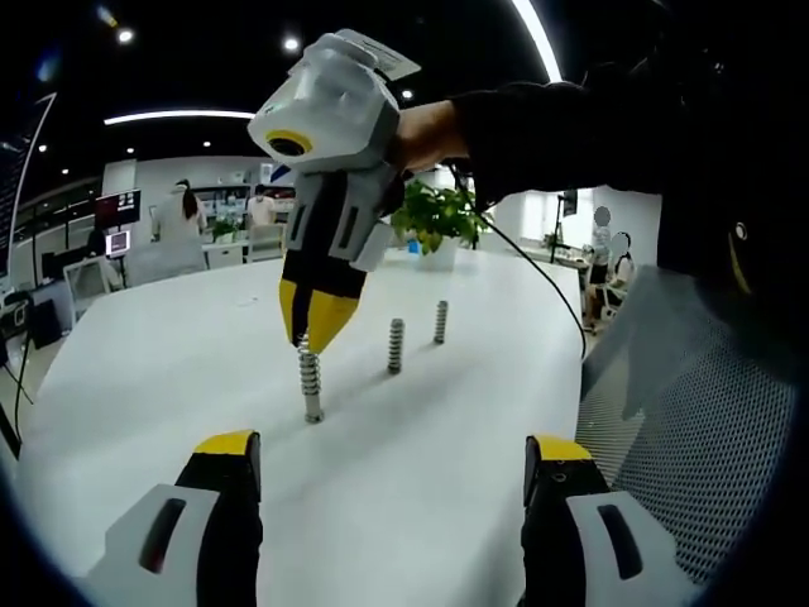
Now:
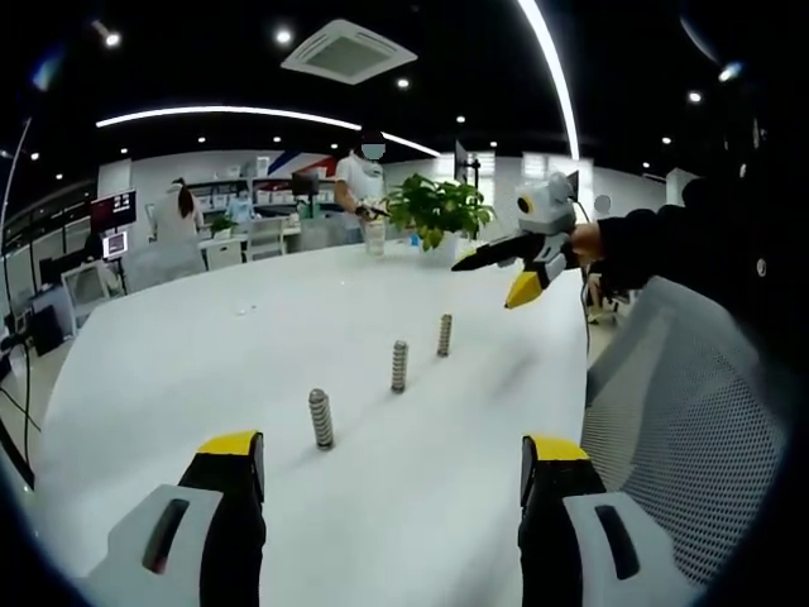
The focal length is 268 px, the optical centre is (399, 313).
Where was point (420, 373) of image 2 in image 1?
[416, 355]
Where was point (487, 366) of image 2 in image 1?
[482, 354]
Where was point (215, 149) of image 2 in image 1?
[220, 155]
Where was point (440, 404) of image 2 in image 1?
[435, 385]
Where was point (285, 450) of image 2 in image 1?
[277, 422]
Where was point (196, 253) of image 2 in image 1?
[198, 254]
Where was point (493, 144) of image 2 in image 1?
hidden
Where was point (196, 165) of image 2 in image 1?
[201, 168]
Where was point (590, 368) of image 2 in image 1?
[585, 359]
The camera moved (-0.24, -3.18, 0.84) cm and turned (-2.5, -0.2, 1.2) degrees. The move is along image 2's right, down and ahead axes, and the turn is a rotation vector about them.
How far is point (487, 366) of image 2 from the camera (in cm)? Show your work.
Match in image 1: (482, 354)
Lens distortion: small
Corrected for the turn = (482, 354) rotated by (2.5, 0.2, -1.2) degrees = (483, 340)
Shift in y = 340 - 366 = -26 px
Pixels from centre = 340 - 313 = 27 px
Depth = (focal length * move down - pixels from centre * move ahead) / shift = (268 * (-3.18) - 27 * 0.84) / (-26) = (-852.24 - 22.68) / (-26) = -874.92 / (-26) = 33.7 cm
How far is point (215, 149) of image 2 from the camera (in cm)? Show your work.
Match in image 1: (220, 155)
Lens distortion: too large to triangulate
Estimated depth: about 367.1 cm
